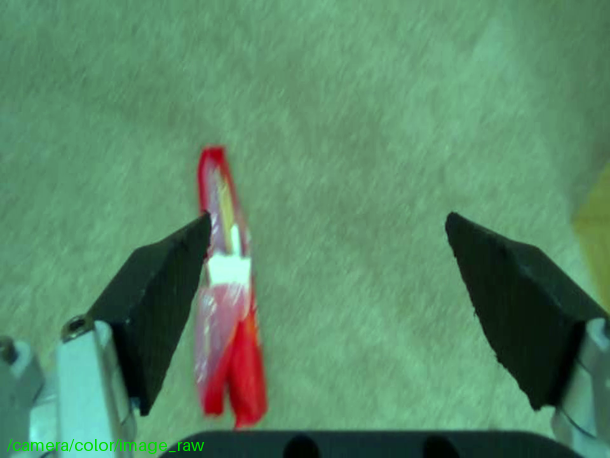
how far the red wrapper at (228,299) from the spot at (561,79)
About 66.1 centimetres.
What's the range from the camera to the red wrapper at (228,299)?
About 31.9 centimetres.
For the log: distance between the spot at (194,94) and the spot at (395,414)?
About 40.6 centimetres.
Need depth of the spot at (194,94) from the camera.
About 33.5 centimetres.
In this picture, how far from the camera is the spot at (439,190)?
About 45.7 centimetres.
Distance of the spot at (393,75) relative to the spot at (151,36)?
About 30.5 centimetres.
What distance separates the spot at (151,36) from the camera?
About 31.9 centimetres.
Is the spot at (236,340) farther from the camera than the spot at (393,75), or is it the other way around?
The spot at (393,75).
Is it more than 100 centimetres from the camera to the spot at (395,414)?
No.
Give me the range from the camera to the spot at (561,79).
About 55.7 centimetres.
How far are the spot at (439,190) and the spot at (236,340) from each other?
About 33.2 centimetres.
